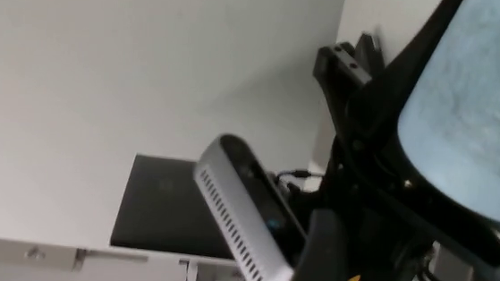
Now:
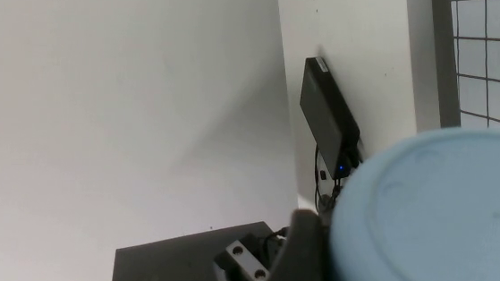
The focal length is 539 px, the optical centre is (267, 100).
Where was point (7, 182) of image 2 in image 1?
[56, 69]
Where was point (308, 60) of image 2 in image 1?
[362, 37]
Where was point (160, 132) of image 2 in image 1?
[202, 71]
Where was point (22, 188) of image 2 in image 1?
[67, 79]
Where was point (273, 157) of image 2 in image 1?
[293, 129]
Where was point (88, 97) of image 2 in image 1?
[151, 18]
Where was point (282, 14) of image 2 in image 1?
out of view
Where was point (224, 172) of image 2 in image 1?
[246, 127]
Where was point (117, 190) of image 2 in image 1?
[148, 110]
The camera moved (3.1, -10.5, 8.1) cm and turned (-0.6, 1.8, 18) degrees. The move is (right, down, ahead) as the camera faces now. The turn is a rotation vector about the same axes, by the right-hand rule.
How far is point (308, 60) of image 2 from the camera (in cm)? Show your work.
In image 1: (362, 37)
Lens distortion: small
Corrected for the turn = (362, 37) rotated by (0.6, -1.8, -18) degrees = (320, 8)
Disparity in y = 8 - 60 = -52 px
Pixels from centre = 8 - 100 = -92 px
Depth = (focal length · move down - pixels from centre · move ahead) / disparity = (539 · (-10.5) - (-92) · 8.1) / (-52) = (-5659.5 - (-745.2)) / (-52) = -4914.3 / (-52) = 94.5 cm
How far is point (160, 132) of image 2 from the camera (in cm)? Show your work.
In image 1: (202, 71)
Lens distortion: small
Corrected for the turn = (202, 71) rotated by (0.6, -1.8, -18) degrees = (178, 90)
Disparity in y = 90 - 132 = -42 px
Pixels from centre = 90 - 100 = -10 px
Depth = (focal length · move down - pixels from centre · move ahead) / disparity = (539 · (-10.5) - (-10) · 8.1) / (-42) = (-5659.5 - (-81)) / (-42) = -5578.5 / (-42) = 132.8 cm
